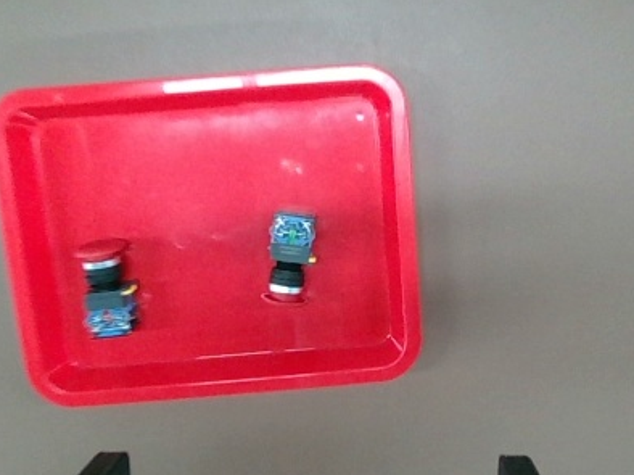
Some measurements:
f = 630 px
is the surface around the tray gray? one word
Yes
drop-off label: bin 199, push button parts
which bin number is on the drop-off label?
Bin 199
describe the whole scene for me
A red rectangular tray with rounded corners sits on a plain gray surface. Inside are two mushroom-head push buttons with black and blue bodies, one toward the left and one right of center, pointing in opposite directions. Two dark gripper tips poke in at the bottom edge.
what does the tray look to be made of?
Shiny plastic, by the look of it
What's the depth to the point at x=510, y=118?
52.0 cm.
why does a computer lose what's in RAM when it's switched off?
RAM is volatile, so it needs power to hold its data.
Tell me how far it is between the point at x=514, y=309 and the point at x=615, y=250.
10.4 cm.
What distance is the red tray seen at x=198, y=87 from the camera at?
49.2 cm.
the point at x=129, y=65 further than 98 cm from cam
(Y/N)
N.
